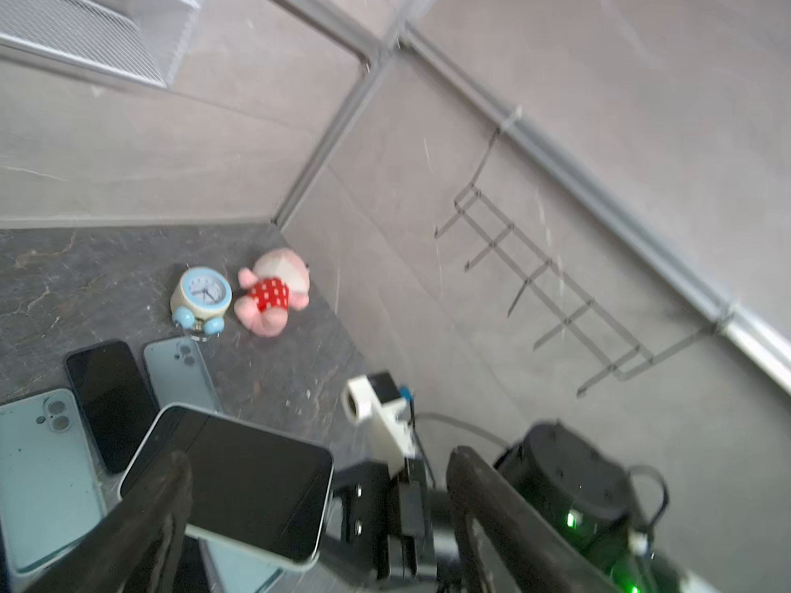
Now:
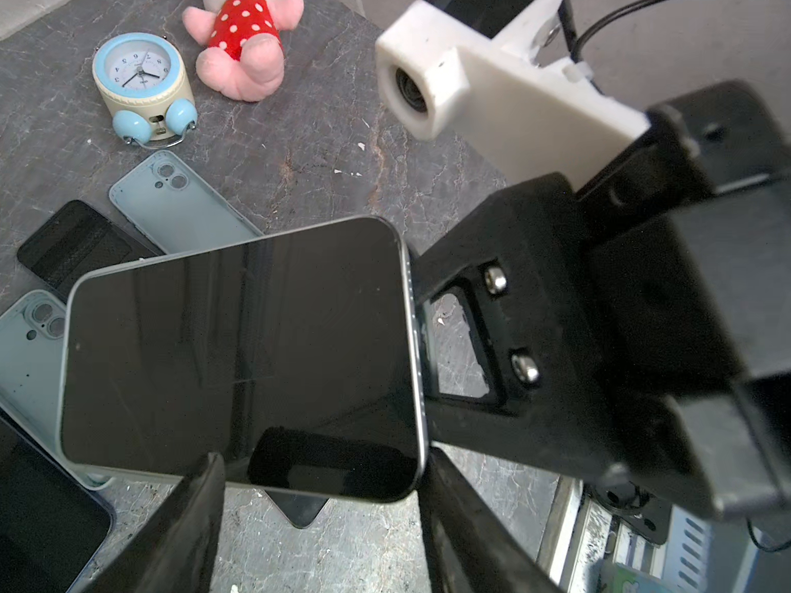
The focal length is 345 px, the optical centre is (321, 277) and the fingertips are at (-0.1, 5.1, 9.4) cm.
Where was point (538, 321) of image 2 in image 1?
[366, 511]
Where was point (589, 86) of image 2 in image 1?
[408, 438]
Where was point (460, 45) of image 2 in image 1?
[372, 402]
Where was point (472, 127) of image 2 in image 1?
[369, 430]
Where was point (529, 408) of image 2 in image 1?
[355, 543]
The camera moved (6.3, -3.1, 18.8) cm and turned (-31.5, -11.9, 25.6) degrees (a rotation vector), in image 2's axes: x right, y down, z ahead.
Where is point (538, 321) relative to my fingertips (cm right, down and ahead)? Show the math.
In image 1: (366, 511)
Lens distortion: small, but non-square pixels can throw off triangulation
Estimated depth ≈ 8.2 cm
Right of the camera = (x - centre x) * depth / focal length = (538 - 321) * 8.2 / 345 = 5.2 cm
Down from the camera = (y - centre y) * depth / focal length = (321 - 277) * 8.2 / 345 = 1.0 cm
Offset = (right, down, depth) - fingertips = (5.2, 1.0, 8.2) - (-0.1, 5.1, 9.4) = (5.3, -4.1, -1.2) cm
Is that point where the fingertips would close? no
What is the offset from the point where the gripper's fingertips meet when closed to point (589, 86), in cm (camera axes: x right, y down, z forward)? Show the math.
In image 1: (408, 438)
Lens distortion: small, but non-square pixels can throw off triangulation
Estimated depth ≈ 9.3 cm
Right of the camera ≈ 7.3 cm
Down from the camera ≈ -4.8 cm
Offset = (right, down, depth) - fingertips = (7.3, -4.8, 9.3) - (-0.1, 5.1, 9.4) = (7.4, -9.9, -0.1) cm
Is that point where the fingertips would close? no
